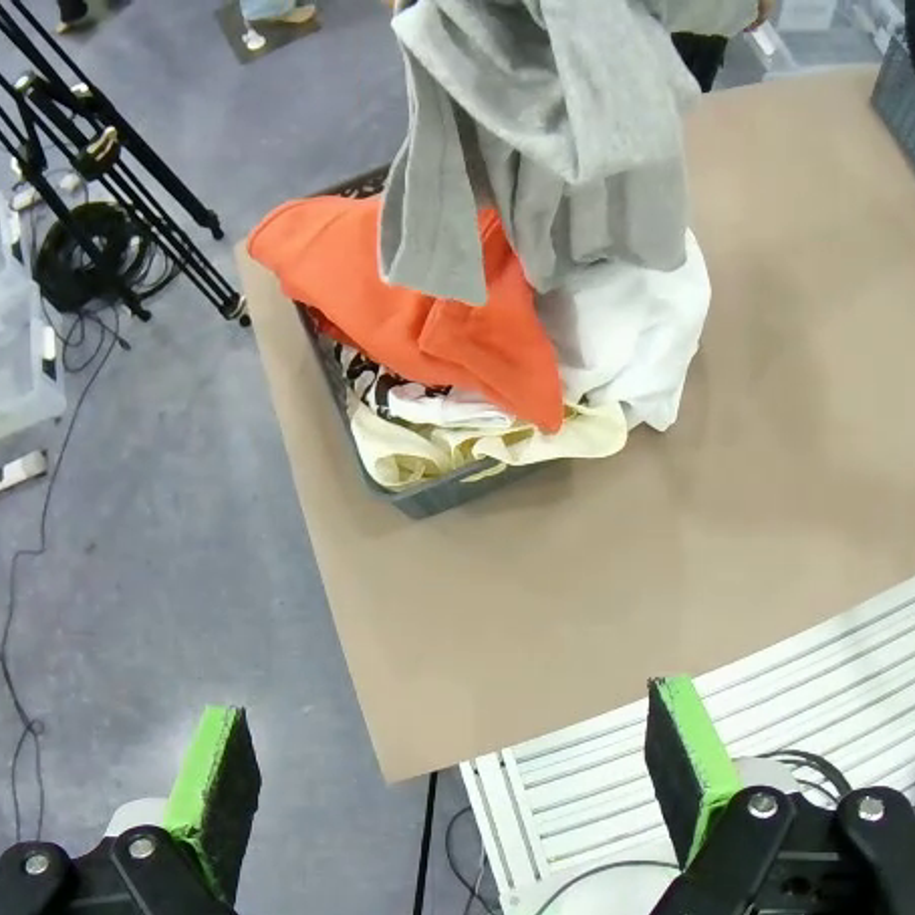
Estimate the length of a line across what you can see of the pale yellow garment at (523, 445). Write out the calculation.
True size: about 19.9 cm
Endpoints: (355, 443), (621, 447)
Size in the image = sqrt((621 - 355)^2 + (447 - 443)^2) = 266 px
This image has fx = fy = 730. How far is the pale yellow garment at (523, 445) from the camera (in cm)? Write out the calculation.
Distance = focal length * true size / size in the image = 730 * 19.9 / 266 = 54.6 cm
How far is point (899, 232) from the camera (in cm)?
67.1
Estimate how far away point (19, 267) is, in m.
1.810
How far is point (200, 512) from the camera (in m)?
1.655
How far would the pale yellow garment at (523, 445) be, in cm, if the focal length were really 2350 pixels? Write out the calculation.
Distance = focal length * true size / size in the image = 2350 * 19.9 / 266 = 175.8 cm
